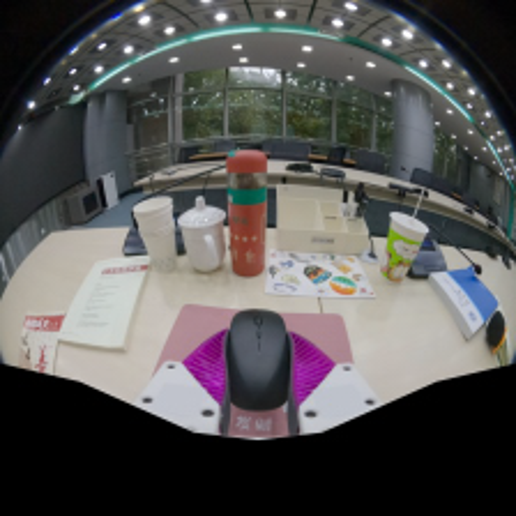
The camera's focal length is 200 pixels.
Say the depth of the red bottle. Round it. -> 28 centimetres from the camera.
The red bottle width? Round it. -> Just about 6 centimetres.
